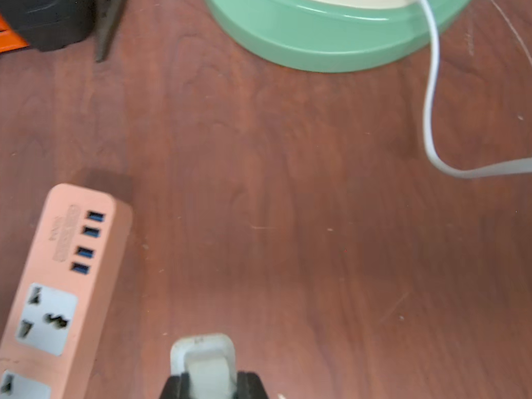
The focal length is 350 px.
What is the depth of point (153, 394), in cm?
22.6
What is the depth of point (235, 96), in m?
0.26
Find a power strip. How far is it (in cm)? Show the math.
Pixel: (45, 358)
Endpoints: (7, 319), (96, 347)
Apparent size = √((96 - 7)² + (347 - 319)²) = 93 px
Real size ≈ 5.7 cm
Depth = focal length · real size / apparent size = 350 · 5.7 / 93 = 21.5 cm
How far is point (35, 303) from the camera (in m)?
0.22
